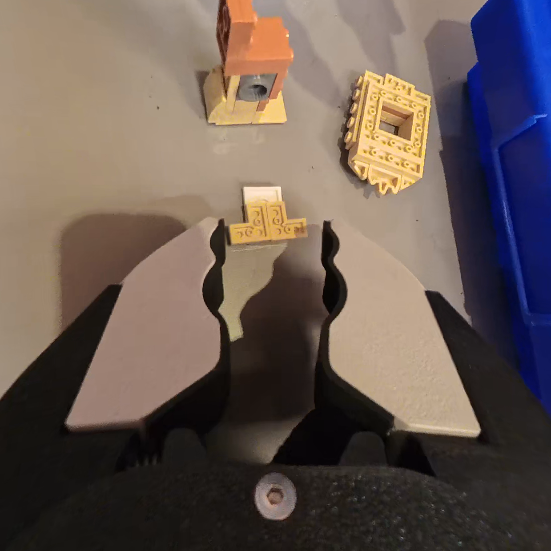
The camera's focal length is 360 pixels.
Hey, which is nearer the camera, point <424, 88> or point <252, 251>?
point <252, 251>
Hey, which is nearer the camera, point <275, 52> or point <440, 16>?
point <275, 52>
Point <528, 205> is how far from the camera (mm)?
139
